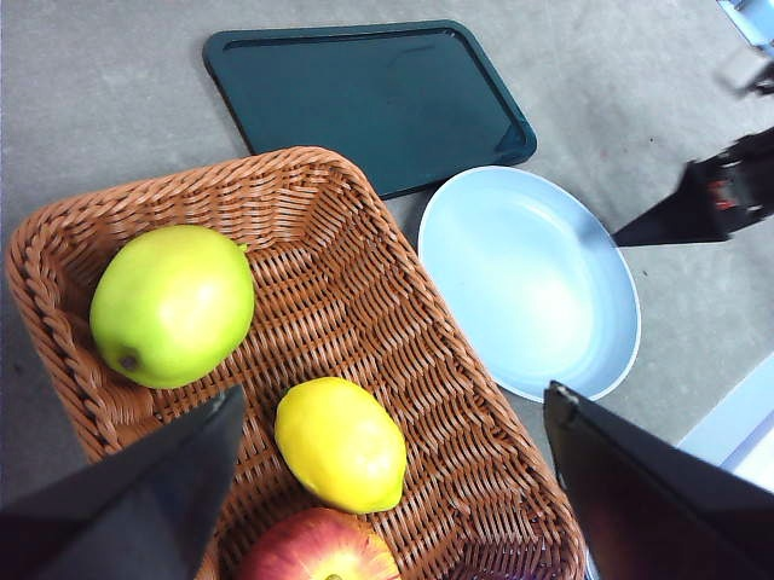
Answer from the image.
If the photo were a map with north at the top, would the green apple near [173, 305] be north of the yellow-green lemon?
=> Yes.
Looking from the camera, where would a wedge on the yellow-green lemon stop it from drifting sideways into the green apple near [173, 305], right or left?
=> Left.
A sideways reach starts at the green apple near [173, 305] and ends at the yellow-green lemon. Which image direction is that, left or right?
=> Right.
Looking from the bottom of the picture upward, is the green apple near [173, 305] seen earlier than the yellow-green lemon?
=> No.
